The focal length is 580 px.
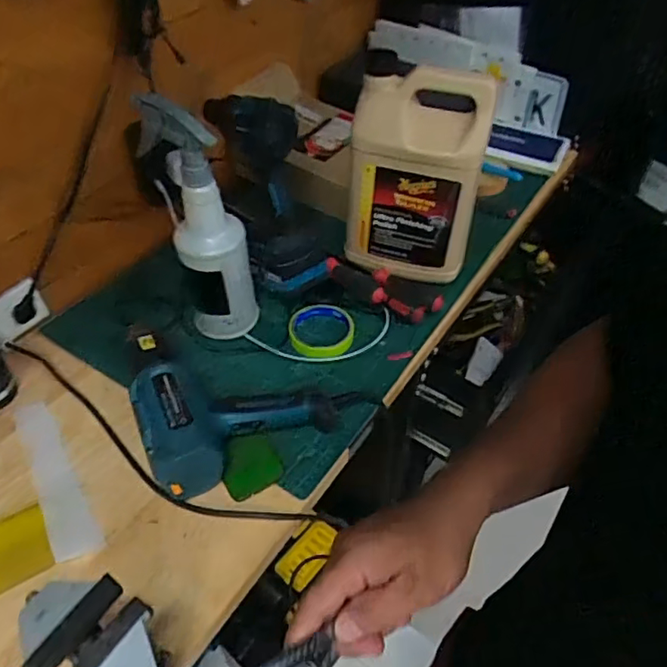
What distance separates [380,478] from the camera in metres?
0.973

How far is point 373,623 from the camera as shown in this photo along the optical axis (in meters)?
0.343

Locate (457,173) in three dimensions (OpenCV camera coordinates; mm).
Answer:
(153, -197, 711)

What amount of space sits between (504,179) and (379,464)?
539 mm

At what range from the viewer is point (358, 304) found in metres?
0.800

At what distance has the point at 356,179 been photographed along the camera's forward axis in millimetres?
810

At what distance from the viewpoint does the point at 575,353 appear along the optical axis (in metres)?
0.453

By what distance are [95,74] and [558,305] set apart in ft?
2.955

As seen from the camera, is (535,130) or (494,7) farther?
(535,130)

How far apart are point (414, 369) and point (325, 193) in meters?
0.349

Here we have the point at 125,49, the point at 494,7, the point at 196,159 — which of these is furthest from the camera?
the point at 494,7

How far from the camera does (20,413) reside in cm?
67.1

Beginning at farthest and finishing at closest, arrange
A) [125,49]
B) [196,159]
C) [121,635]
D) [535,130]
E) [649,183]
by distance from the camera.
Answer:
[649,183]
[535,130]
[125,49]
[196,159]
[121,635]

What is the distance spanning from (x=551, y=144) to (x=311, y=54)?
511 millimetres

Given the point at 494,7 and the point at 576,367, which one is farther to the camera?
the point at 494,7

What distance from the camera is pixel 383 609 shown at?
1.120ft

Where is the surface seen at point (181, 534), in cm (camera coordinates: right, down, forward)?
(-15.6, 20.6, 59.1)

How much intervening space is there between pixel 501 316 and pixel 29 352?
0.793 meters

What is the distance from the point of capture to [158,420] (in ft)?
1.942

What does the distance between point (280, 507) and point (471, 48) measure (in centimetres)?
90.2

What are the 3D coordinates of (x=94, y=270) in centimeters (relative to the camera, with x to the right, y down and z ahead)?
(-36.5, -9.7, 88.2)

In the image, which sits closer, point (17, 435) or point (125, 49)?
point (17, 435)

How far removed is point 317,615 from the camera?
340 millimetres
